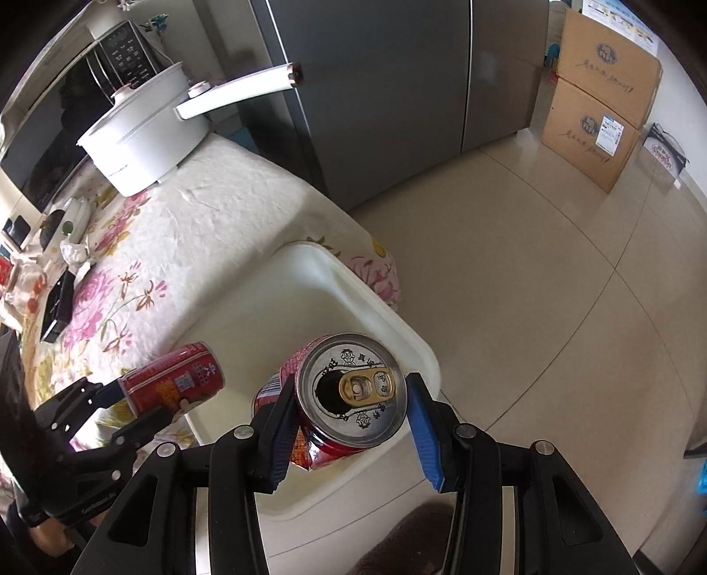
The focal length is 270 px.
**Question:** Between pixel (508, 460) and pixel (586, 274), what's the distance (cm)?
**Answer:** 67.9 centimetres.

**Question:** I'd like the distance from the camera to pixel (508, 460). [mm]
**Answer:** 64 millimetres.

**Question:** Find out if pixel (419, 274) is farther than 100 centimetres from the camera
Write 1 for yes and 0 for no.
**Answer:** 0

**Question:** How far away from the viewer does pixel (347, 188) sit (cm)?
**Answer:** 51.2 centimetres.

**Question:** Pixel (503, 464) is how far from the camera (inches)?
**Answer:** 2.5 inches.

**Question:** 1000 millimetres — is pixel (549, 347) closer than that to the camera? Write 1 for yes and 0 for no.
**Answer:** 1

